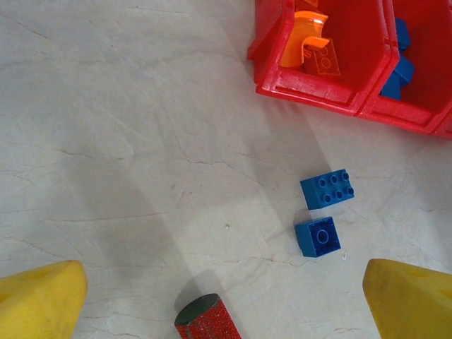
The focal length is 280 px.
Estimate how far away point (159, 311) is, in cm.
21.6
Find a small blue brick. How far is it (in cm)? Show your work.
Position in the image: (327, 190)
Edges: (304, 196), (349, 182)
Size in the image = sqrt((349 - 304)**2 + (196 - 182)**2) = 47 px
True size ~ 5.1 cm
Depth = focal length * true size / size in the image = 280 * 5.1 / 47 = 30.4 cm
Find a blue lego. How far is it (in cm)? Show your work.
Position in the image: (404, 40)
Edges: (401, 19), (405, 49)
Size in the image = sqrt((405 - 401)**2 + (49 - 19)**2) = 30 px
True size ~ 4.1 cm
Depth = focal length * true size / size in the image = 280 * 4.1 / 30 = 38.3 cm
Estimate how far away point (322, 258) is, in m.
0.281
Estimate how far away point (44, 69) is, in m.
0.225
